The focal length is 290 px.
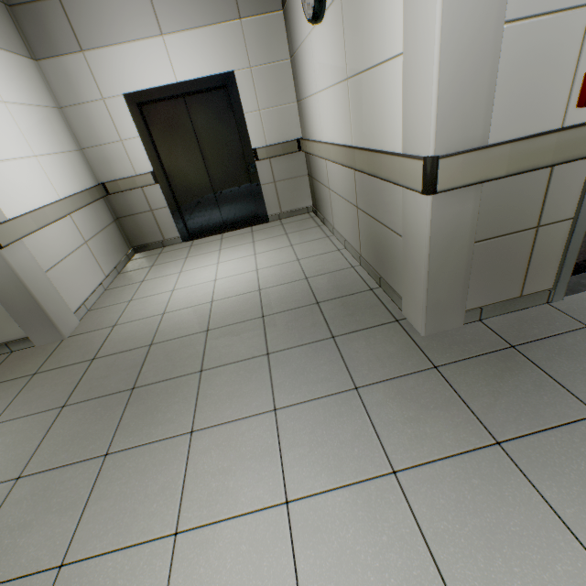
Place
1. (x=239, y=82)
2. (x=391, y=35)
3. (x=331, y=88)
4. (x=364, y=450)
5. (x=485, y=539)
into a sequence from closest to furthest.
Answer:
(x=485, y=539) → (x=364, y=450) → (x=391, y=35) → (x=331, y=88) → (x=239, y=82)

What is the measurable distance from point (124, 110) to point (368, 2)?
3640 millimetres

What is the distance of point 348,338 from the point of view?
2146 millimetres

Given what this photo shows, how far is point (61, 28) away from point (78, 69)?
39 centimetres

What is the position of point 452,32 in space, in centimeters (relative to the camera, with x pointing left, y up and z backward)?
(-66, 107, -121)

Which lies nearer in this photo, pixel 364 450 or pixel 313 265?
pixel 364 450

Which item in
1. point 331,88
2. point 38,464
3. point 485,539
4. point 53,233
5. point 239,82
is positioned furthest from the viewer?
point 239,82

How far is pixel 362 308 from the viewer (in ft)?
7.97

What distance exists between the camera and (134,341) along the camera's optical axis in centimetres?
264

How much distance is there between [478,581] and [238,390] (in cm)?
139

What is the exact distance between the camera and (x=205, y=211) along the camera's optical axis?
4.88m

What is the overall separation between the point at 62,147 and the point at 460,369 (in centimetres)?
489

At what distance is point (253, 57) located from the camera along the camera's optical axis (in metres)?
3.92

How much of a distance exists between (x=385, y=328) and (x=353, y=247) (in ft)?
4.22

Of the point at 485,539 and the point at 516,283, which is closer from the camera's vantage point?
the point at 485,539

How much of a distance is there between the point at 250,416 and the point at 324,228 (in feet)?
10.1

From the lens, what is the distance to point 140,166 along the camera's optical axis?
4.32 metres

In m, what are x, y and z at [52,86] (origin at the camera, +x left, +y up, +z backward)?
(3.07, 2.64, -3.74)

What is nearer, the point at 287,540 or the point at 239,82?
the point at 287,540

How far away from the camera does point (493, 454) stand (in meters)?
1.31

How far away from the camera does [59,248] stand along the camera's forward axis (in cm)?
318

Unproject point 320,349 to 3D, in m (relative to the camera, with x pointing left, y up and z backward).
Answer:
(-0.19, -0.40, -2.11)

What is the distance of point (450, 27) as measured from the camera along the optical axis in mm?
1199
